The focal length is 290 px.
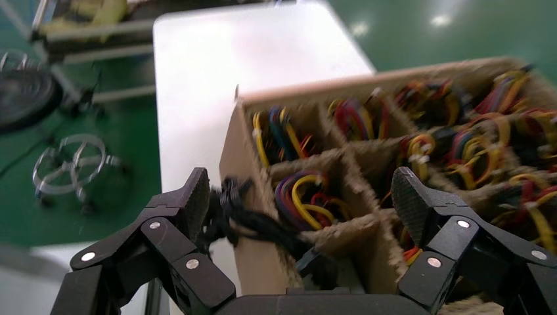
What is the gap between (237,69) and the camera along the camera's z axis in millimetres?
747

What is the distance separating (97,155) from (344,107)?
1.838m

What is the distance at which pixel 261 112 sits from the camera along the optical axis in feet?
1.052

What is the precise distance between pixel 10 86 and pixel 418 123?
51.81 inches

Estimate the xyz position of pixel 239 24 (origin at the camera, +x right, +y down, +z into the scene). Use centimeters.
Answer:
(-12.4, -41.3, 86.5)

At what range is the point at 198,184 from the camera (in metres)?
0.130

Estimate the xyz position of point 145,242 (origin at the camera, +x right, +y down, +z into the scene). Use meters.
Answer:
(-0.045, 0.027, 0.096)

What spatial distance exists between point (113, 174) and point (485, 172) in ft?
6.022

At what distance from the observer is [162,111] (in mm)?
653

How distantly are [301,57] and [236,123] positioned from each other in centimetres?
53.4

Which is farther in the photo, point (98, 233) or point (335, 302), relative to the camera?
point (98, 233)

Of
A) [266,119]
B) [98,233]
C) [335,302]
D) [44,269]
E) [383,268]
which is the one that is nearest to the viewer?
[335,302]

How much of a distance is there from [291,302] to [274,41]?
2.779 feet

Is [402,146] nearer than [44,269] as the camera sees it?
Yes

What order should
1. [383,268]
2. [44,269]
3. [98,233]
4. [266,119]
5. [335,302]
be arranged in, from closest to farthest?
[335,302] → [383,268] → [266,119] → [44,269] → [98,233]

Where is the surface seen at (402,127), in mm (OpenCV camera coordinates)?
(146, -39, 341)

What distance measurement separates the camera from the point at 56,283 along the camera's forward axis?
0.913 meters

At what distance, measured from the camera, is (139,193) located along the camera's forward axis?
1621 mm

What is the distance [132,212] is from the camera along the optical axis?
1557mm

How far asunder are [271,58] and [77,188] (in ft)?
4.519

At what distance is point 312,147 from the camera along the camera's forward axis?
1.166 feet

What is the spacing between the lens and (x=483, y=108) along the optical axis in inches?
14.50

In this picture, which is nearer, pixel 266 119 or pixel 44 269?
pixel 266 119
